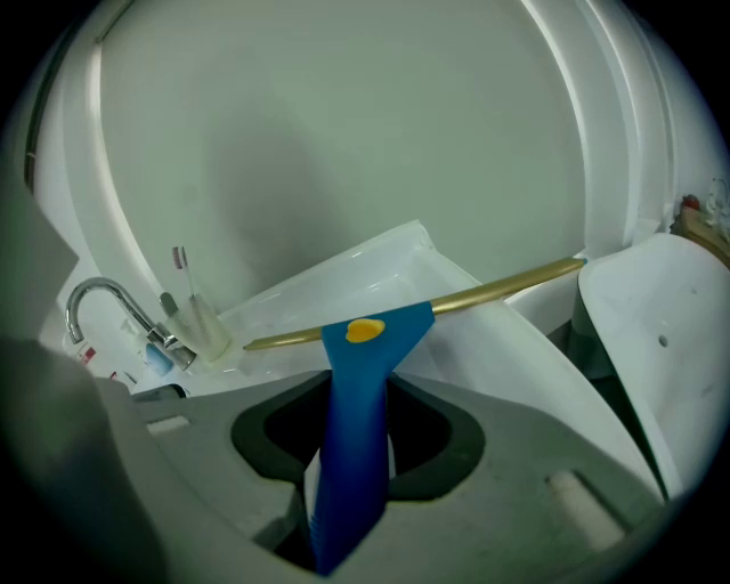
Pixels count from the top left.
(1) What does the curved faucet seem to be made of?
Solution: Shiny chromed metal
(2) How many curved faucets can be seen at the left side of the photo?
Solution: Just one
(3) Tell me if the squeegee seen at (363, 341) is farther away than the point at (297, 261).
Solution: no
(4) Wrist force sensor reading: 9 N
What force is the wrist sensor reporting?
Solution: The wrist sensor is reporting a force of 9 N.
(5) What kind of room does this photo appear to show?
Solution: A bathroom
